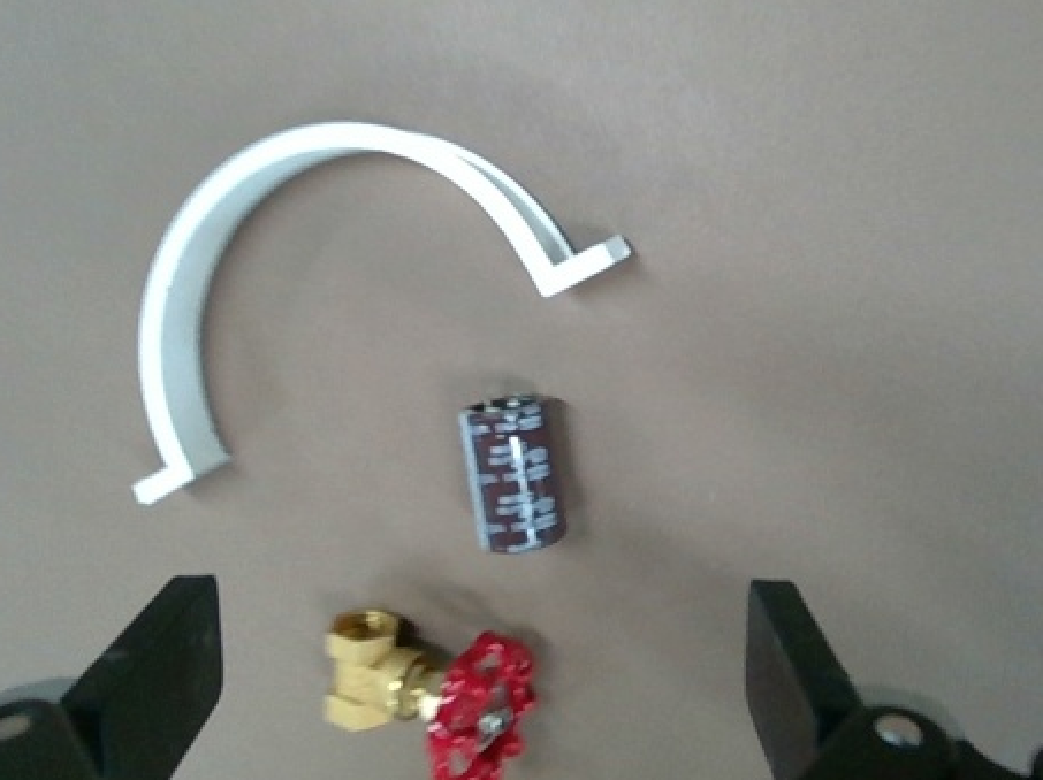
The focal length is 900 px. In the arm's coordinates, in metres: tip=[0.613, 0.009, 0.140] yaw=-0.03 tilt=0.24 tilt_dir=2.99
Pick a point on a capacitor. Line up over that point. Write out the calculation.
Capacitor: pixel (512, 470)
Going straight down, the gripper lands at: (611, 448)
Offset right in the image ≈ -0.027 m
Offset up in the image ≈ -0.002 m
Image right, in the arm's axes = (cos(yaw), sin(yaw)) = (cos(-0.03), sin(-0.03)) = (1.000, -0.030)
Image up, in the arm's axes = (-sin(yaw), cos(yaw)) = (0.030, 1.000)
Move = offset right × image right + offset up × image up = -0.027 × (1.000, -0.030) + (-0.002) × (0.030, 1.000) = (-0.027, -0.001) m
Target = tip + move = (0.613, 0.009) + (-0.027, -0.001) = (0.586, 0.008) m
Distance to move = √((-0.027)² + (-0.001)²) = 0.027 m
Lined up before the move (within 0.02 m)? 0.027 ≥ 0.02, so no
